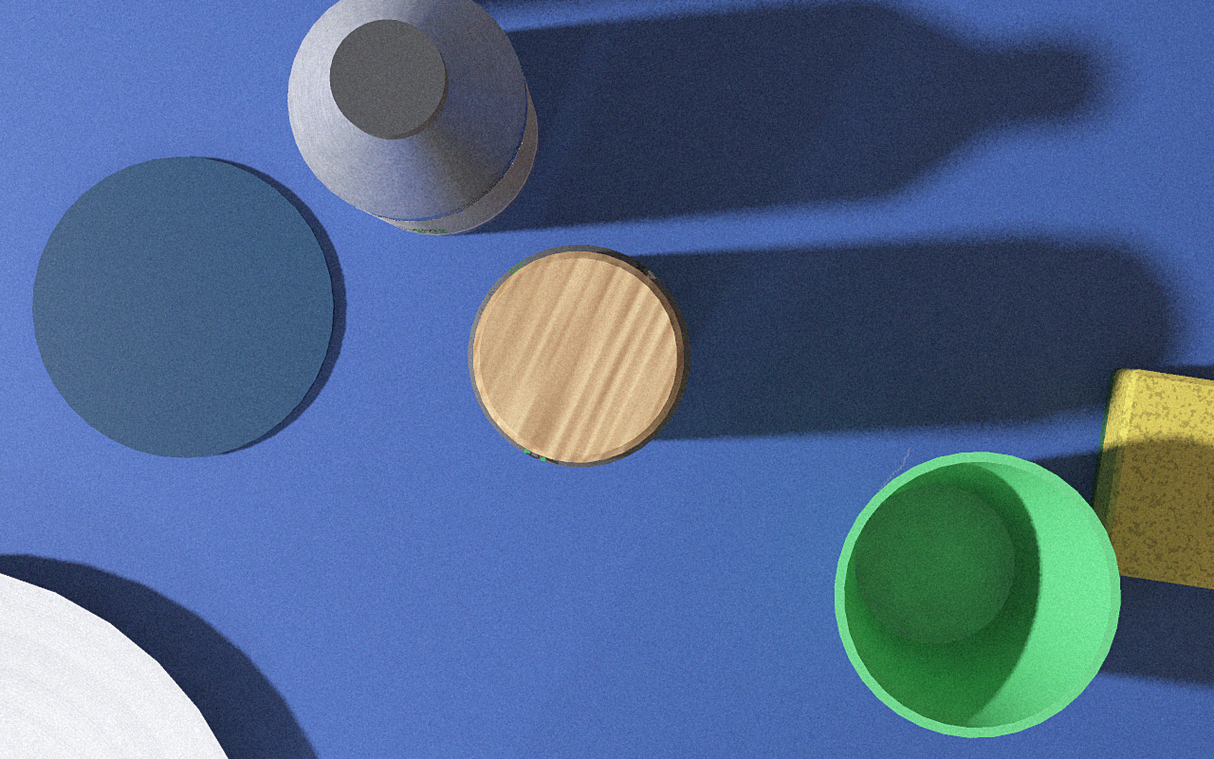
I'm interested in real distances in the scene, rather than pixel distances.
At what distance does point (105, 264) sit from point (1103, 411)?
34.4cm

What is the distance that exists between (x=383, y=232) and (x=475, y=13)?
146mm

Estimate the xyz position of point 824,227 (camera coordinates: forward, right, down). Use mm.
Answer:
(741, 74, -52)

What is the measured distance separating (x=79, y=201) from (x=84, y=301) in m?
0.034

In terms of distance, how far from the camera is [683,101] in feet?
2.428

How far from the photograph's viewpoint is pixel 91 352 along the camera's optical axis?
0.738 metres

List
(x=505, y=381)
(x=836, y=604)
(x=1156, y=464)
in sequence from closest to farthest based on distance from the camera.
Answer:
(x=505, y=381), (x=836, y=604), (x=1156, y=464)

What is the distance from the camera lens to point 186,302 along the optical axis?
2.420 feet

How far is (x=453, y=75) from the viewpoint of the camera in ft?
1.920

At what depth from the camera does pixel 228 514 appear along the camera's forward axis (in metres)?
0.743

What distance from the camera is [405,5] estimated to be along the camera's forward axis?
1.966ft

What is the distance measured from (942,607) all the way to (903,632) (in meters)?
0.016

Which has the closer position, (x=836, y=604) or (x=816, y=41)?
(x=836, y=604)

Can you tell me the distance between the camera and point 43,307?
2.420ft

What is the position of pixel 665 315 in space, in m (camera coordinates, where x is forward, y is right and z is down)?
(0.594, 0.016, -0.018)

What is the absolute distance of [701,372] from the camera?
2.436 feet

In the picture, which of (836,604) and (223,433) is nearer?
(836,604)
